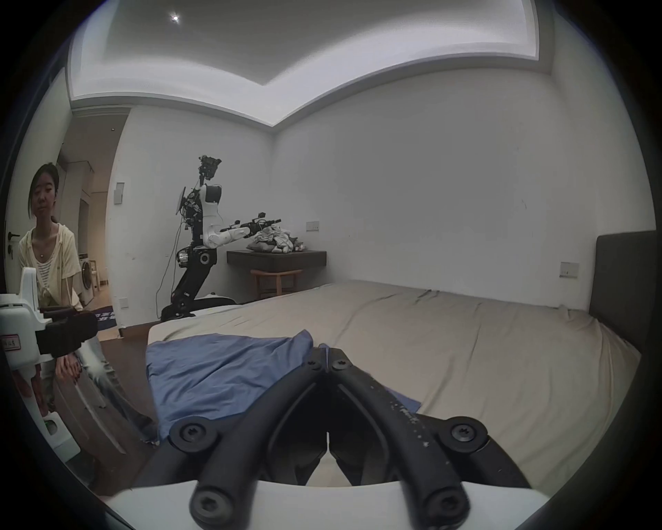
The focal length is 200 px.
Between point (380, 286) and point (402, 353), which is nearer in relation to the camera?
point (402, 353)

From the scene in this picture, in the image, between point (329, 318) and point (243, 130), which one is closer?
point (329, 318)

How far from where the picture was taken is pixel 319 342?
621 millimetres

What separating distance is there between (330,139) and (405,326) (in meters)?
1.788

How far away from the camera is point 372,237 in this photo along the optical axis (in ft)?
4.998

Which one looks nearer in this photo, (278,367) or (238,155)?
(278,367)

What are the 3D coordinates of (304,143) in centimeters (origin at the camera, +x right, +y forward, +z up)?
(-29.9, 189.9, 136.4)

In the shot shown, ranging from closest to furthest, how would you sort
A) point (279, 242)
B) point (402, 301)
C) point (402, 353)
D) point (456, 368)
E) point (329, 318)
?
1. point (456, 368)
2. point (402, 353)
3. point (329, 318)
4. point (402, 301)
5. point (279, 242)

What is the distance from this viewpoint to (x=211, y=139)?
5.359ft

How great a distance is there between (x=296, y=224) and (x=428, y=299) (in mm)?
1522

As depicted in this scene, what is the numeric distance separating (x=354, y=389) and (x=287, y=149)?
2.550 metres

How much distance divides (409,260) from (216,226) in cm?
136.9

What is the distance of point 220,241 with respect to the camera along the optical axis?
3.809ft

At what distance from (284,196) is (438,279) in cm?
183.1

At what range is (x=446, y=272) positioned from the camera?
46.55 inches

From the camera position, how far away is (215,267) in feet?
6.177

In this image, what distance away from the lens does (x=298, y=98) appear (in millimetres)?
1655

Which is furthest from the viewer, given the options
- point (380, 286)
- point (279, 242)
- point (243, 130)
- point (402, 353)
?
point (243, 130)

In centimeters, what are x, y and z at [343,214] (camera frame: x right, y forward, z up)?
(11.0, 167.4, 44.6)

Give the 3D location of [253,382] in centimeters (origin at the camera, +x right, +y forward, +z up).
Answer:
(-18.7, 39.3, -28.0)

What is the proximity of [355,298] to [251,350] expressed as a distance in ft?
2.314

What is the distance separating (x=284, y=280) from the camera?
69.87 inches

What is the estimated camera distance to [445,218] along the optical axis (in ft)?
3.779
